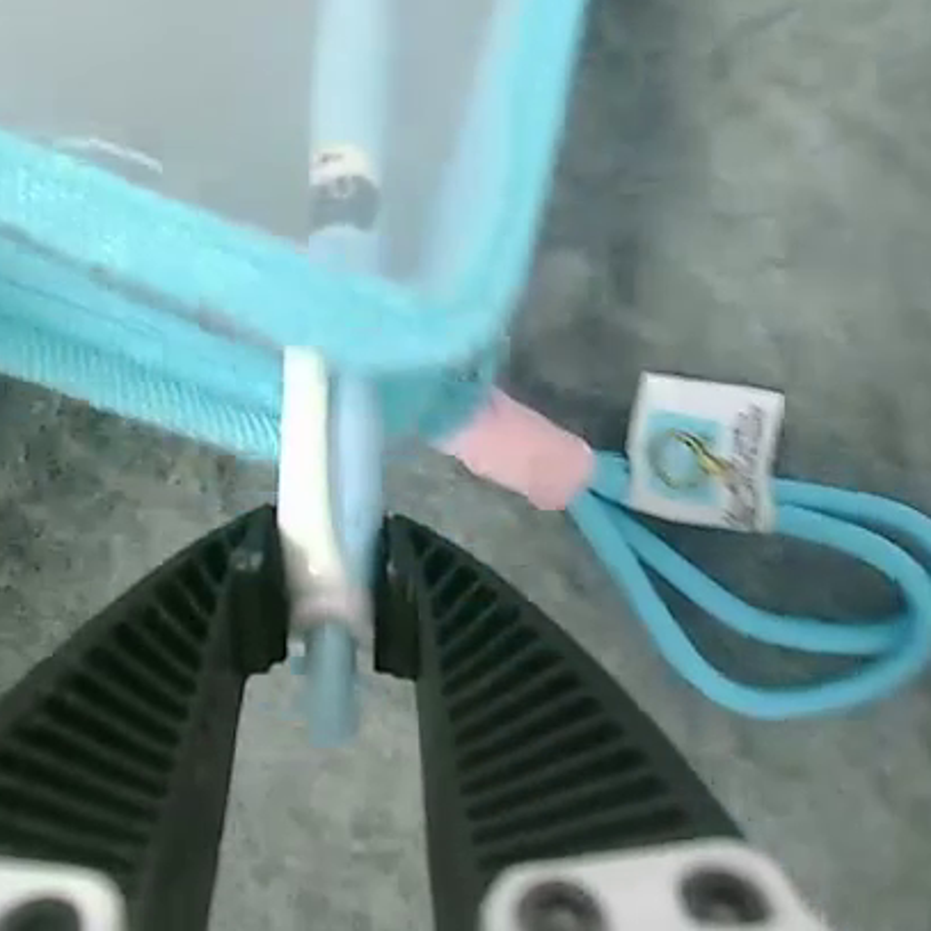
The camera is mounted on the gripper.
the small white tag at x=705, y=438 width estimate: 30 mm
the small white tag at x=705, y=438 range from camera: 214 mm
